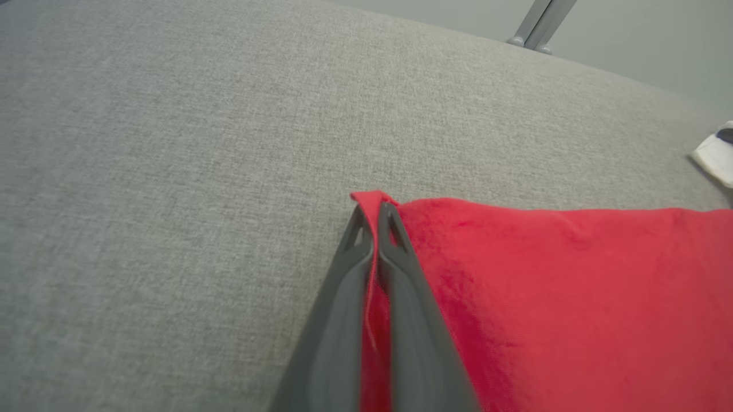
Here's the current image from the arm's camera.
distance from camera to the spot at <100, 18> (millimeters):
173
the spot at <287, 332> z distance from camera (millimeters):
91
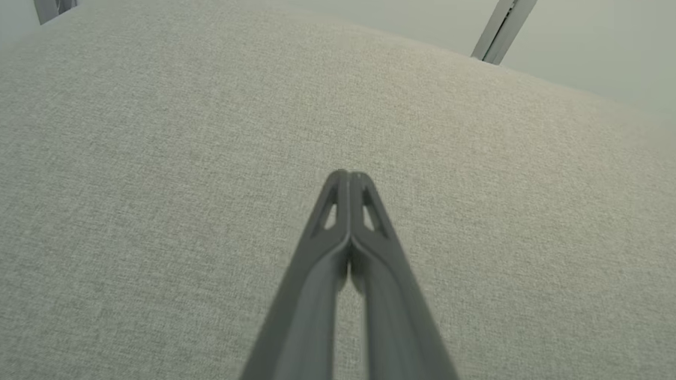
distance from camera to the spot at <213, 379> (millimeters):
181
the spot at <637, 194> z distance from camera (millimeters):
338
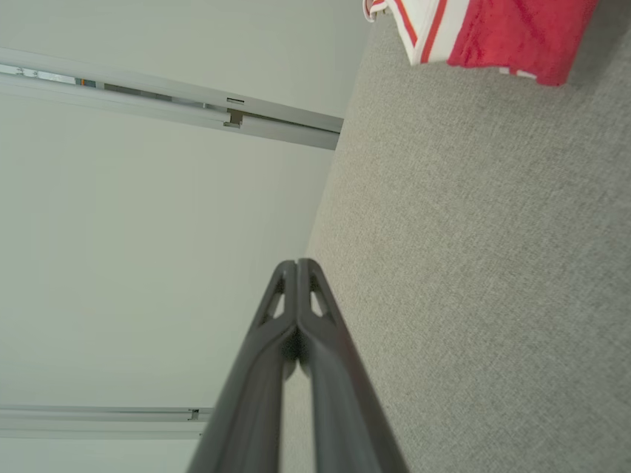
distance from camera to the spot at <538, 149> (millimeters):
176
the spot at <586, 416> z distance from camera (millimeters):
148
